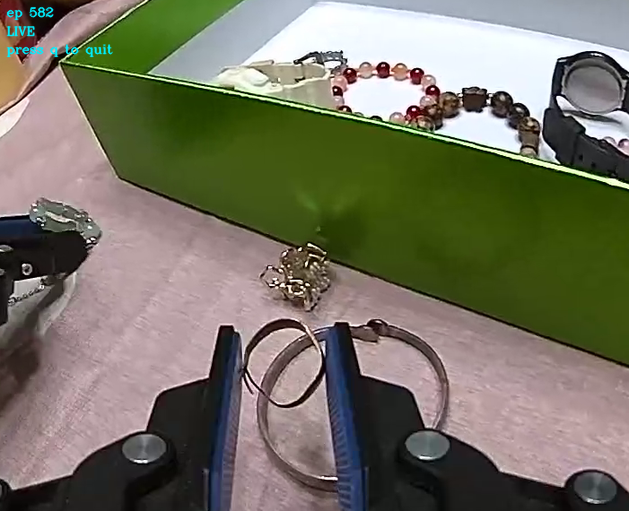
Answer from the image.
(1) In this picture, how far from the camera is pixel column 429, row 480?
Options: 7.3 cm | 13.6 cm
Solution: 7.3 cm
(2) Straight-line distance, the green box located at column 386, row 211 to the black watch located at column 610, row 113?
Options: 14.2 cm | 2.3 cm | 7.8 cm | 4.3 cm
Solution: 14.2 cm
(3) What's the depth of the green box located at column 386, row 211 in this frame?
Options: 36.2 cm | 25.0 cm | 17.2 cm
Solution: 17.2 cm
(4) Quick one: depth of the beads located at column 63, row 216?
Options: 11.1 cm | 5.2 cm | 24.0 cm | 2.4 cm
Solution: 24.0 cm
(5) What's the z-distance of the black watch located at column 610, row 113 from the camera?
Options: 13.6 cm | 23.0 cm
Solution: 23.0 cm
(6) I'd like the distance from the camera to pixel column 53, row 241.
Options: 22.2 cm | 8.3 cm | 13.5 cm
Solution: 22.2 cm
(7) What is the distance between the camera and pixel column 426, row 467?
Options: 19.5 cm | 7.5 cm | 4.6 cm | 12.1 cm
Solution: 7.5 cm
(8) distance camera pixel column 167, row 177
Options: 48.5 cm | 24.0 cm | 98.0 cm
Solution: 24.0 cm
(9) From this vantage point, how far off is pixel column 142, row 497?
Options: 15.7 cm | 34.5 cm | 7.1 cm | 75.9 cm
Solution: 7.1 cm
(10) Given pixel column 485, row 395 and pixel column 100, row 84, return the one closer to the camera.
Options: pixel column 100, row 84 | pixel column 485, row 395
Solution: pixel column 485, row 395
